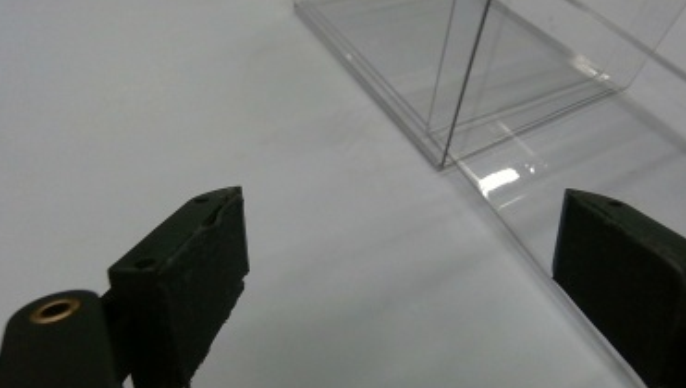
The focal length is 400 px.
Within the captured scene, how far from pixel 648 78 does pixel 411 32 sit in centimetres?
17.0

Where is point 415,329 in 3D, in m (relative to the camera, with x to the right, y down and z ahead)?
(0.029, 0.054, 0.158)

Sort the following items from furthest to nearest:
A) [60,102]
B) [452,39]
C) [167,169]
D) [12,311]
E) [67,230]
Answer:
[452,39], [60,102], [167,169], [67,230], [12,311]

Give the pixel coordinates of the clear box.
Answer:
(487,48)

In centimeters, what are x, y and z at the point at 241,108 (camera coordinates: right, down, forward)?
(-6.0, -5.1, 23.7)

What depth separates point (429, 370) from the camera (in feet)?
0.49

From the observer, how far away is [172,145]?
21.7 centimetres

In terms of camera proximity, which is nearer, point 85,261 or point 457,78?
point 85,261

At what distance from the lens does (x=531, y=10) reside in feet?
0.98

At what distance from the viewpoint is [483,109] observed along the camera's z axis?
0.791ft

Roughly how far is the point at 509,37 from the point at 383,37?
3.81 inches

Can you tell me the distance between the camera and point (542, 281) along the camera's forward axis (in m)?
0.17

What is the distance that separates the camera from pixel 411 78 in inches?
10.21

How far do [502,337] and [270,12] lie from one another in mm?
274

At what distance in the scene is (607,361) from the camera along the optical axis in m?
0.15

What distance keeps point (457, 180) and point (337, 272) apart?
0.08 m

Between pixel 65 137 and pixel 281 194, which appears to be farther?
pixel 65 137

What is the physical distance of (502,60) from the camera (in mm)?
276
